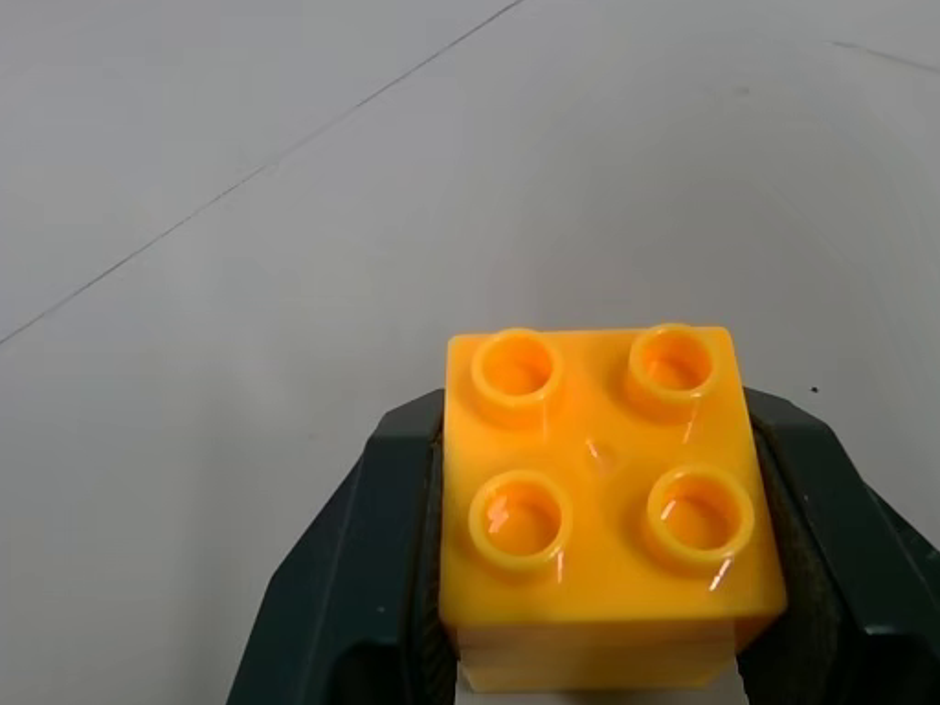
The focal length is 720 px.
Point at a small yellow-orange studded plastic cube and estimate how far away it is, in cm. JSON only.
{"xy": [610, 562], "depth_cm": 7.0}
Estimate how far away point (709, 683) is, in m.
0.09
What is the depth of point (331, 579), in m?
0.06
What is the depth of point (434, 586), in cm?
6.8
